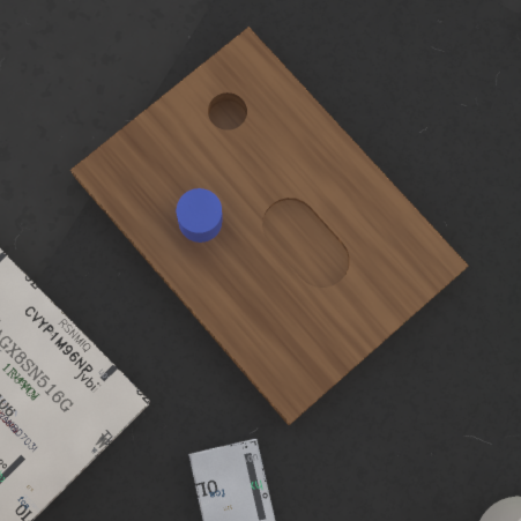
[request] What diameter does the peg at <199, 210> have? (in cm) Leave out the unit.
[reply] 2.2
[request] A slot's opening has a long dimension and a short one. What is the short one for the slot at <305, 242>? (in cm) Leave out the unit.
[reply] 2.9
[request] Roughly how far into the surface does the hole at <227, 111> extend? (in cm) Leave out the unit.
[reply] 1.2
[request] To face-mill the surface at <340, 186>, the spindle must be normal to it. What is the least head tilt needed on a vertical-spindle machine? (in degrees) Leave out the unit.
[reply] 0
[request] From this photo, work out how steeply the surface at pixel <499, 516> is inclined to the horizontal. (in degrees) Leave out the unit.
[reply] 90
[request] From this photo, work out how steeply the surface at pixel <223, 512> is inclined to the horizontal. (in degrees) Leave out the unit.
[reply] 0
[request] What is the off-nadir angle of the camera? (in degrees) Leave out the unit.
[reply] 11
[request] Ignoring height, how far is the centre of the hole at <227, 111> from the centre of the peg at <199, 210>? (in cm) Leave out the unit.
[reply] 6.1
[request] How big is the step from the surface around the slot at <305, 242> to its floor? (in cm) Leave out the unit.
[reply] 0.4
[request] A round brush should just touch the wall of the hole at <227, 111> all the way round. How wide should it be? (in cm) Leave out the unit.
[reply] 2.1
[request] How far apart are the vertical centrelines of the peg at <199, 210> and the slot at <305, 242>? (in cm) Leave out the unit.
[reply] 5.5
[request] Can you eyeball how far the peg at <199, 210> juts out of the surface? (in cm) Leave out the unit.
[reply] 2.2
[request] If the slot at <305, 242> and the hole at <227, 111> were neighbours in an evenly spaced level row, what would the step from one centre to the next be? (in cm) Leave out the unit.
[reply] 8.1
